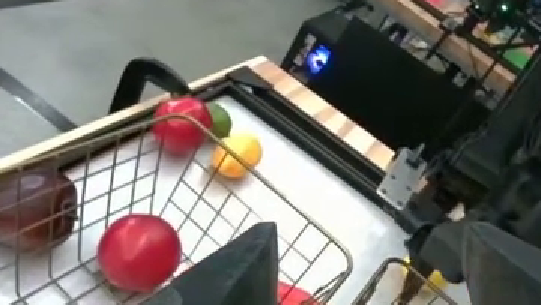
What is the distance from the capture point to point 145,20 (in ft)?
8.79

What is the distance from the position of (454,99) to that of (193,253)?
153.2cm

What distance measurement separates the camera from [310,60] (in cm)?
229.7

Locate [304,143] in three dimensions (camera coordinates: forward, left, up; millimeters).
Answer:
(757, -54, 14)

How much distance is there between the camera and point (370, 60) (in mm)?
1964

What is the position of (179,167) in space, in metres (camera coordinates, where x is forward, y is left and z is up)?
(0.607, 0.108, -0.019)

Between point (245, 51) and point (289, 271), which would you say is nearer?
point (289, 271)

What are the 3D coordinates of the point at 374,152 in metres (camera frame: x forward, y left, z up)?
(0.847, -0.186, 0.000)

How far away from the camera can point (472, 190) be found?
25.39 inches

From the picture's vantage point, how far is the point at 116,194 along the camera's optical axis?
533 mm

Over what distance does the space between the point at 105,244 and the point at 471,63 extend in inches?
67.74

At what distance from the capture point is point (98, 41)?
2331 millimetres

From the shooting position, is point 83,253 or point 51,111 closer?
point 83,253

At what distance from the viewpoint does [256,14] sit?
348.0cm

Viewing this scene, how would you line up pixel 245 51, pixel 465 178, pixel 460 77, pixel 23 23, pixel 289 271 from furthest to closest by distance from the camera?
pixel 245 51, pixel 23 23, pixel 460 77, pixel 465 178, pixel 289 271

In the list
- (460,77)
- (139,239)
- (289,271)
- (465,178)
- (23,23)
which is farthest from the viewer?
(23,23)

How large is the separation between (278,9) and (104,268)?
3525 millimetres

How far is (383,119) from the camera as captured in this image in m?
1.98

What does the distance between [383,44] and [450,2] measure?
489 millimetres

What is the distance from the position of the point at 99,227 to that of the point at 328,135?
0.41m

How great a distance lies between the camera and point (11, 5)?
2240 millimetres

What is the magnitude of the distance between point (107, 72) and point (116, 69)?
0.06 m
